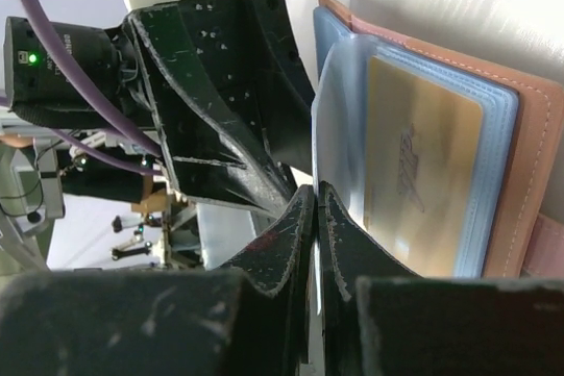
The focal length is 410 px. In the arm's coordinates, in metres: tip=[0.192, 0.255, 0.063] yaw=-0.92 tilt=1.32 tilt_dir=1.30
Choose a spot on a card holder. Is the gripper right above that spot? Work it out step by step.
Card holder: at (512, 254)
Spot straight below the gripper: (400, 189)
Offset right in the image ≈ 0.046 m
Offset up in the image ≈ -0.017 m
Image right, in the arm's axes = (cos(yaw), sin(yaw)) = (cos(-0.92), sin(-0.92)) = (0.606, -0.796)
Image up, in the arm's axes = (-sin(yaw), cos(yaw)) = (0.796, 0.606)
Move = offset right × image right + offset up × image up = 0.046 × (0.606, -0.796) + (-0.017) × (0.796, 0.606) = (0.014, -0.047) m
New position = tip + move = (0.192, 0.255) + (0.014, -0.047) = (0.206, 0.208) m
Length of the move = √(0.014² + (-0.047)²) = 0.049 m
Lined up (within 0.02 m)? 0.049 ≥ 0.02, so no
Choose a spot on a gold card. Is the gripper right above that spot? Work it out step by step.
Gold card: at (422, 129)
Spot straight below the gripper: (400, 189)
Offset right in the image ≈ 0.020 m
Offset up in the image ≈ 0.023 m
Image right, in the arm's axes = (cos(yaw), sin(yaw)) = (cos(-0.92), sin(-0.92)) = (0.606, -0.796)
Image up, in the arm's axes = (-sin(yaw), cos(yaw)) = (0.796, 0.606)
Move = offset right × image right + offset up × image up = 0.020 × (0.606, -0.796) + 0.023 × (0.796, 0.606) = (0.030, -0.002) m
New position = tip + move = (0.192, 0.255) + (0.030, -0.002) = (0.222, 0.253) m
Length of the move = √(0.030² + (-0.002)²) = 0.030 m
Lined up (within 0.02 m)? 0.030 ≥ 0.02, so no
